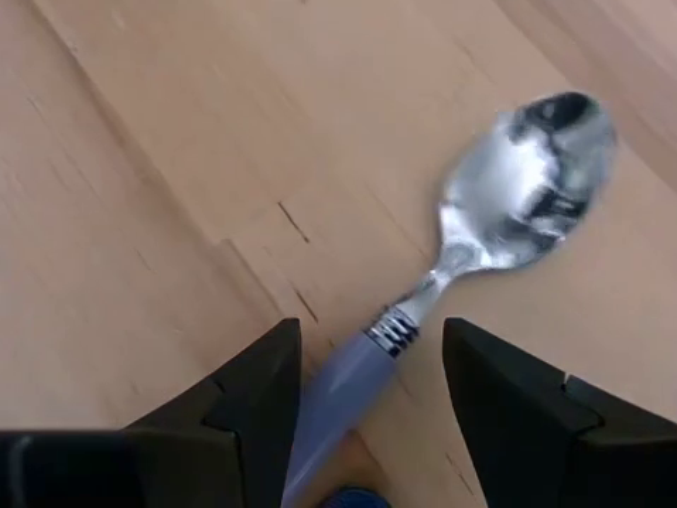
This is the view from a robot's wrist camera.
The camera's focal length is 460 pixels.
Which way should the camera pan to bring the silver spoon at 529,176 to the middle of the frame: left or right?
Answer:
right
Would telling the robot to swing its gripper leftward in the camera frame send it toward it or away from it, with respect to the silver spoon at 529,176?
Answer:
away from it
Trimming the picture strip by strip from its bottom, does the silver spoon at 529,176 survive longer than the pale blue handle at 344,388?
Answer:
yes
